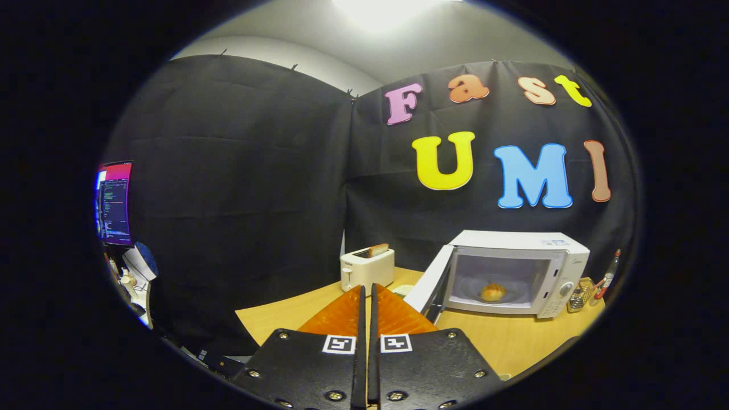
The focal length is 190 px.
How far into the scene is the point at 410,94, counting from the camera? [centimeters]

about 83.4 centimeters

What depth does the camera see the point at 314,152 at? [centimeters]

about 87.9 centimeters

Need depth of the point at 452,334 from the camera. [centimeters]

about 6.2 centimeters

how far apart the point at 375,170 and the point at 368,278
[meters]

about 0.649 meters

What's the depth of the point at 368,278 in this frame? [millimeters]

about 538 millimeters

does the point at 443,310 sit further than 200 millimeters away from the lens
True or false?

true

